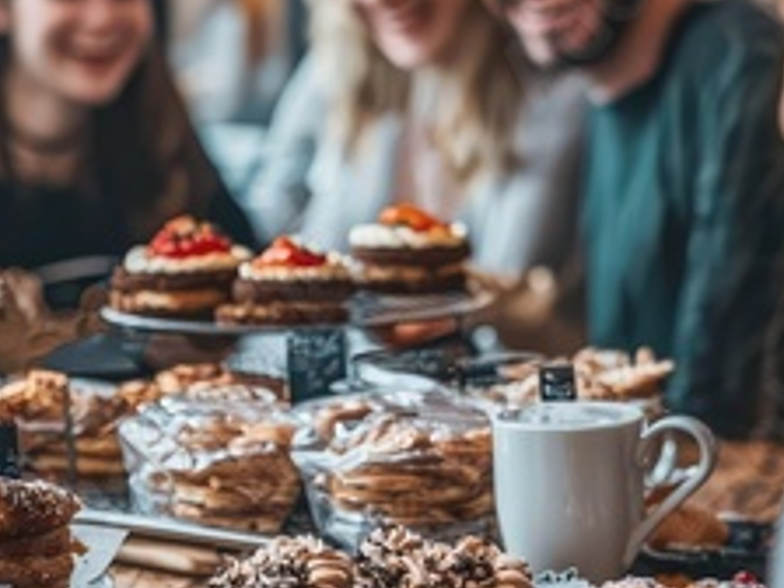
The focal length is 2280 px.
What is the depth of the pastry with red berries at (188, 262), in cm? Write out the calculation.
Endpoints: (115, 271), (238, 271)
Physical size ~ 11.9 cm
Size in pixels = 238 - 115 = 123 px
Depth = focal length * physical size / size in pixels = 2280 * 11.9 / 123 = 220.6 cm
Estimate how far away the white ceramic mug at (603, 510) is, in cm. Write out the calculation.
Endpoints: (493, 468), (712, 468)
Physical size ~ 16.8 cm
Size in pixels = 712 - 493 = 219 px
Depth = focal length * physical size / size in pixels = 2280 * 16.8 / 219 = 174.9 cm
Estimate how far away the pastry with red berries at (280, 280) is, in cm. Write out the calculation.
Endpoints: (235, 278), (357, 283)
Physical size ~ 11.6 cm
Size in pixels = sqrt((357 - 235)**2 + (283 - 278)**2) = 122 px
Depth = focal length * physical size / size in pixels = 2280 * 11.6 / 122 = 216.8 cm
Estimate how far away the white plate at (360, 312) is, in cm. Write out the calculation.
Endpoints: (107, 319), (493, 307)
Physical size ~ 37.2 cm
Size in pixels = sqrt((493 - 107)**2 + (319 - 307)**2) = 386 px
Depth = focal length * physical size / size in pixels = 2280 * 37.2 / 386 = 219.7 cm
